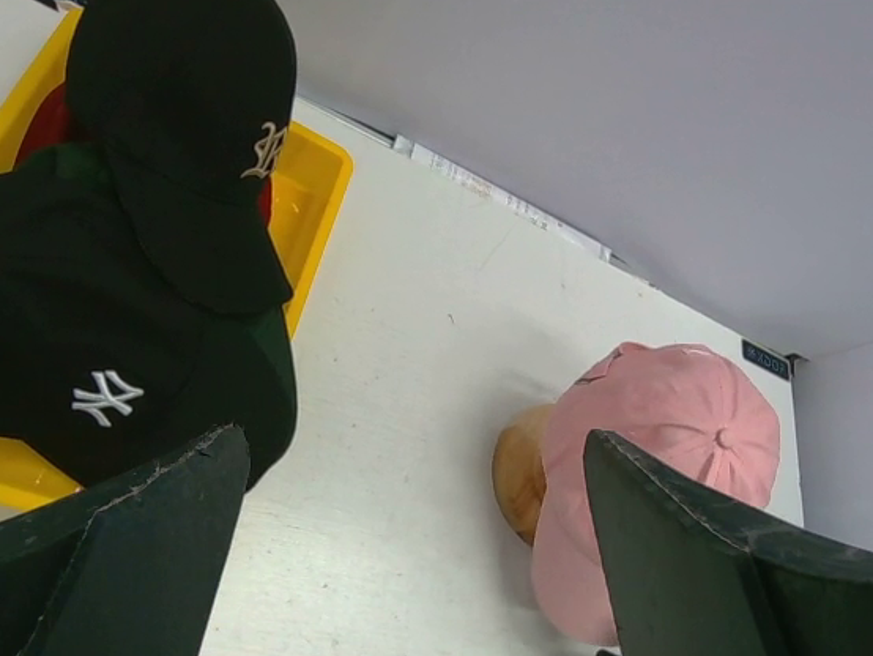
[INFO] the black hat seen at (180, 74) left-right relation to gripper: Left.
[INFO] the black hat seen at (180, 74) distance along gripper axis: 0.287 m.
